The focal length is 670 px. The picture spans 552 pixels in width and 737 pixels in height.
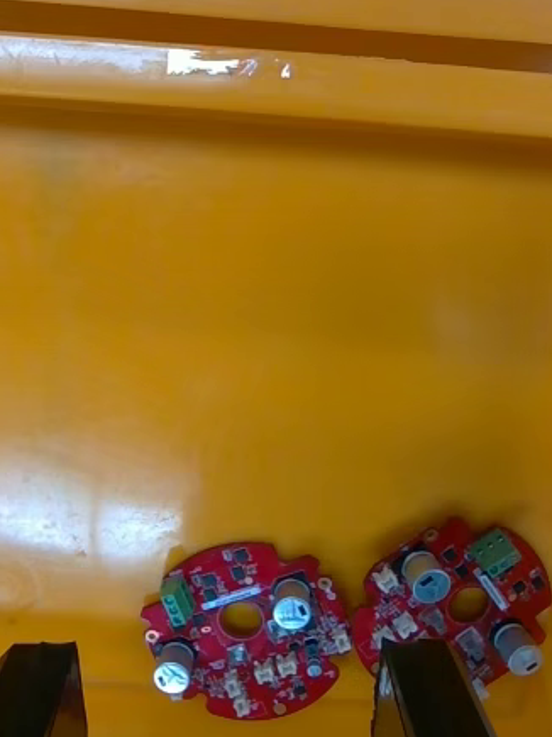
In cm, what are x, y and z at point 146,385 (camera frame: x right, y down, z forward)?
(-5.2, 0.7, 26.6)

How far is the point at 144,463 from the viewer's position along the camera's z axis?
0.917ft

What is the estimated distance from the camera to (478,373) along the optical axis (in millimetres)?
268

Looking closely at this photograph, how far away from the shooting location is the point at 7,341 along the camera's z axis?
0.257 metres

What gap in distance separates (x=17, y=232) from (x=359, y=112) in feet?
0.454

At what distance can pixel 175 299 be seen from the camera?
25.2 cm

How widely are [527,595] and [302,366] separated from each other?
0.495 feet

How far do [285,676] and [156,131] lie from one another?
24.1cm

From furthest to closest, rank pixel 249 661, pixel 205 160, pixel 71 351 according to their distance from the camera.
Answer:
pixel 249 661
pixel 71 351
pixel 205 160

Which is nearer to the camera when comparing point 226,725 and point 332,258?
point 332,258

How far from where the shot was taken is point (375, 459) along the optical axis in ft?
0.924

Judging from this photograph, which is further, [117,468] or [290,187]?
[117,468]

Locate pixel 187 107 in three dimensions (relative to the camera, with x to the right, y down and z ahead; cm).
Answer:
(-2.3, -6.8, 17.0)

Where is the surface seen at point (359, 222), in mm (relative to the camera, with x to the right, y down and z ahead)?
(30, -53, 244)

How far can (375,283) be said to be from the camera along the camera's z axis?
0.829 feet

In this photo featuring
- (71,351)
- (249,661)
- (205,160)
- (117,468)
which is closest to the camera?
(205,160)

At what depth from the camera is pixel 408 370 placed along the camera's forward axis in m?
0.267

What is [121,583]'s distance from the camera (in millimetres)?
303

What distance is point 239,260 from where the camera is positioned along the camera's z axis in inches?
9.75

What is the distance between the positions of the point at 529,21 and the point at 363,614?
9.32 inches

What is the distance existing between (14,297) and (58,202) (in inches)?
1.64

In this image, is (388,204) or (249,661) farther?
(249,661)

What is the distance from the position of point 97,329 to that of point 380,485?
13.4 cm
